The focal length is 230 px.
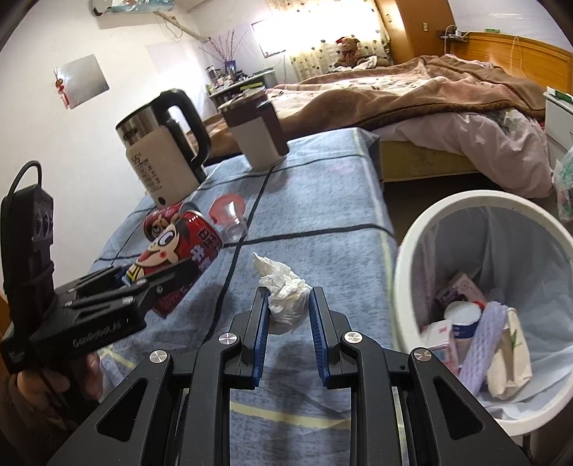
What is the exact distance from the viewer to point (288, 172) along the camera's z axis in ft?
1.167

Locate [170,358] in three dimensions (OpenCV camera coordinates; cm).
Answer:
(-4.1, 4.4, 6.5)

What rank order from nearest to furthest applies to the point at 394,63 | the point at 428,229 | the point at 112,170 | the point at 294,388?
the point at 294,388 → the point at 428,229 → the point at 112,170 → the point at 394,63

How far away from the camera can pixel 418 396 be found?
0.048 metres

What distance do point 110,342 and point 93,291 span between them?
8.9cm

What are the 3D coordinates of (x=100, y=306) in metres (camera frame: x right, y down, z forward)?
(-0.109, 0.042, 0.096)

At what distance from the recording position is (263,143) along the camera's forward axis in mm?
368

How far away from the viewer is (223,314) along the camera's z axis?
7.74 inches

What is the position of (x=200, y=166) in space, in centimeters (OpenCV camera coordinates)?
(-18.7, -14.4, 46.1)

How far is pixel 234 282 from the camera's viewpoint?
221mm

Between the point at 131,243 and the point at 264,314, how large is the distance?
0.418 metres

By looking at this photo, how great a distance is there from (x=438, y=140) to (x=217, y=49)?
292.2cm

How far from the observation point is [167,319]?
0.691 feet

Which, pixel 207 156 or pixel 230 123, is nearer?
pixel 230 123

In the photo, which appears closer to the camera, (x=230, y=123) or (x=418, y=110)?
(x=230, y=123)

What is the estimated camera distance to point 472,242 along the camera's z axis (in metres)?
0.211

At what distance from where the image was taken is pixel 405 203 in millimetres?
708

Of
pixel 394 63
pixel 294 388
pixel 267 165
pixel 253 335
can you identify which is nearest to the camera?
pixel 253 335

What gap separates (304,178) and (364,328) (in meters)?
0.235

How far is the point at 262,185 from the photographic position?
0.353 m

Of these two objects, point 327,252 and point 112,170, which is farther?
point 112,170

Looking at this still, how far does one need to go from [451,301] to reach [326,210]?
20.0 centimetres

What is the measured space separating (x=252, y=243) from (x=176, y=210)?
12.4 centimetres
